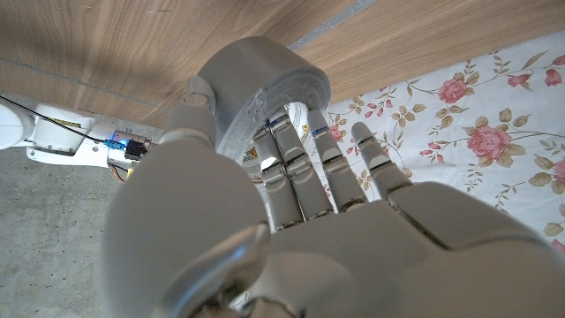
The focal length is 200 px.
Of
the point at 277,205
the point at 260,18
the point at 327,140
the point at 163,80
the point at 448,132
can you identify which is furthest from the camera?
the point at 163,80

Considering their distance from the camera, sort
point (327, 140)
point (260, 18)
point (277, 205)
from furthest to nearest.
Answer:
1. point (260, 18)
2. point (327, 140)
3. point (277, 205)

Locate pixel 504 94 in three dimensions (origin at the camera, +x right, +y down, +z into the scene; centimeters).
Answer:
(39.0, -11.9, 34.5)

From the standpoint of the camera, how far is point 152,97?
578 millimetres

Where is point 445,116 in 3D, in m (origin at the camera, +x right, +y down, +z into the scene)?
(0.329, -0.097, 0.397)

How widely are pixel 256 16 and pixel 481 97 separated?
16.87 inches

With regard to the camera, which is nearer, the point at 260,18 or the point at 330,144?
the point at 330,144

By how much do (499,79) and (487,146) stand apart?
0.371 feet

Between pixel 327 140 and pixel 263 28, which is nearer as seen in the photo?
pixel 327 140

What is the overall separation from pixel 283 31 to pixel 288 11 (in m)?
0.04

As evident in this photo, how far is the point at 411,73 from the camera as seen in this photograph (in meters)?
0.43

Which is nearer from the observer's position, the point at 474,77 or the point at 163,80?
the point at 474,77

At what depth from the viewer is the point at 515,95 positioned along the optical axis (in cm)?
33.6

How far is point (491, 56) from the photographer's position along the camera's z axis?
0.36m

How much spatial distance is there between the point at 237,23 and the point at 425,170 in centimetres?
44.6

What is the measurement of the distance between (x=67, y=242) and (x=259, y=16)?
928 mm

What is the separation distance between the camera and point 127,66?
1.459 ft

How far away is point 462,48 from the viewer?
1.166ft

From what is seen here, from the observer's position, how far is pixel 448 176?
1.252 ft

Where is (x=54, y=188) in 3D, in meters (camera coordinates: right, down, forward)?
(-0.812, 0.066, 0.694)

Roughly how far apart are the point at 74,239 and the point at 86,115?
408mm

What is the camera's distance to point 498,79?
352 millimetres

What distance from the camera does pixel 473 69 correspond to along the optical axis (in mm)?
378
